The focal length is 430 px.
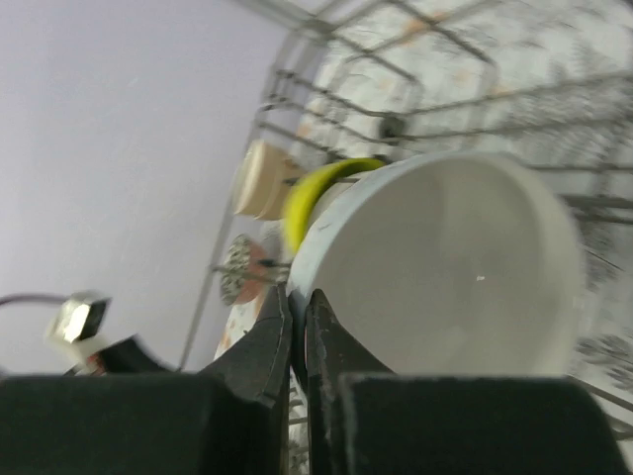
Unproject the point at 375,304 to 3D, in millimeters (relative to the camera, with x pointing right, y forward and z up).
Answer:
(23, 171, -27)

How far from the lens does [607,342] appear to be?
25.2 centimetres

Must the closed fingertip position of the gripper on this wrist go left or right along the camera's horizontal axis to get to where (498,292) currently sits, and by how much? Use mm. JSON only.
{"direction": "right", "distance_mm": 80}

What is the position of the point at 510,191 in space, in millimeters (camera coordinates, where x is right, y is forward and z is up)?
(68, 152, 16)

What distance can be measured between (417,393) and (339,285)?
0.125 metres

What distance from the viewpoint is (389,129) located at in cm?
50.3

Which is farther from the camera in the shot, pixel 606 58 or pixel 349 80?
pixel 349 80

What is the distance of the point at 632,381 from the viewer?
0.236 meters

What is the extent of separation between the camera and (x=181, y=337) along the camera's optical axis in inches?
33.72

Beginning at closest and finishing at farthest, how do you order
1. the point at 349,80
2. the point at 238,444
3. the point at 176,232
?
1. the point at 238,444
2. the point at 349,80
3. the point at 176,232

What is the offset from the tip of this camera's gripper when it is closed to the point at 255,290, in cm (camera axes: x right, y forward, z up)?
(-9.1, 52.4, -6.4)

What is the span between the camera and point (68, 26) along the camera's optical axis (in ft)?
2.035

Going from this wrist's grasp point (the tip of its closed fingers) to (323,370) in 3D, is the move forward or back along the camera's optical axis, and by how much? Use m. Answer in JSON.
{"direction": "back", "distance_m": 0.072}

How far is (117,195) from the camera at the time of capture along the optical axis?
72.3 cm

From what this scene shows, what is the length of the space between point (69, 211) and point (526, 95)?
0.684 meters

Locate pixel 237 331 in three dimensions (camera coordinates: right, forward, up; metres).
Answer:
(-0.141, 0.759, -0.167)

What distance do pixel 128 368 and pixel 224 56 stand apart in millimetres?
539

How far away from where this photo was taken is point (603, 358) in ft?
0.824

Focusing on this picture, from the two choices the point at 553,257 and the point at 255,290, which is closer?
the point at 553,257

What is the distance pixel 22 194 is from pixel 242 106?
0.388 meters

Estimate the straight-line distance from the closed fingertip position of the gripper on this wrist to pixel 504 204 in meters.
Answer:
0.081

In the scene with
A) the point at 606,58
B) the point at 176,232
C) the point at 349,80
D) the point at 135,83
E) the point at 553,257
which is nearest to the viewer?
the point at 553,257

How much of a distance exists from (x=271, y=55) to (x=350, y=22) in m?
0.150

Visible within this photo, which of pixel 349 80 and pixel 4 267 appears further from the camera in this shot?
pixel 4 267

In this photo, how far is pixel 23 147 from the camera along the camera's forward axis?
0.646 meters

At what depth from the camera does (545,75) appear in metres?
0.340

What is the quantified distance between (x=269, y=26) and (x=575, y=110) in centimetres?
56.8
